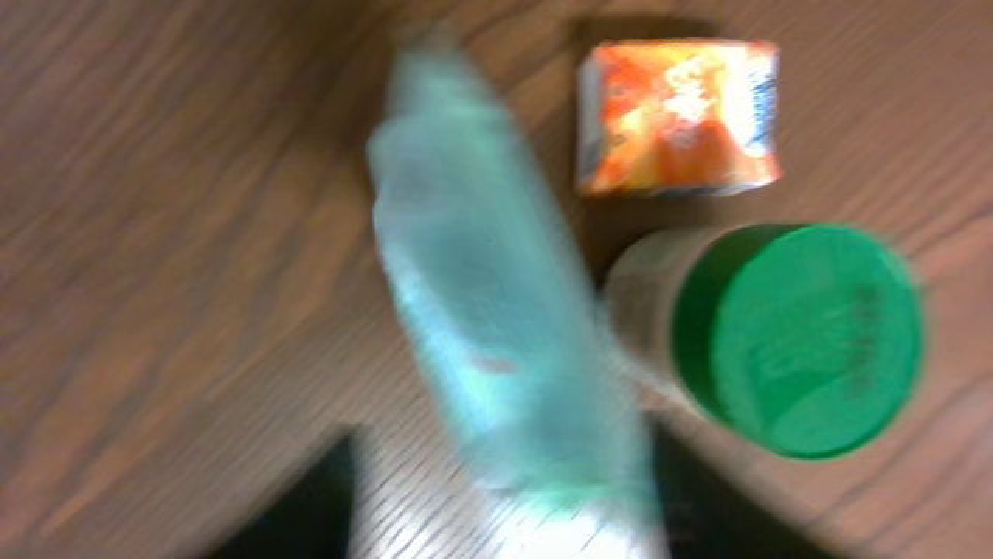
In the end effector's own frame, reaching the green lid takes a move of 8 cm to the right, 0 cm up and 4 cm forward.
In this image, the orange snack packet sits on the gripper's right.
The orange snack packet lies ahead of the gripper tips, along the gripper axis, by 12 cm.
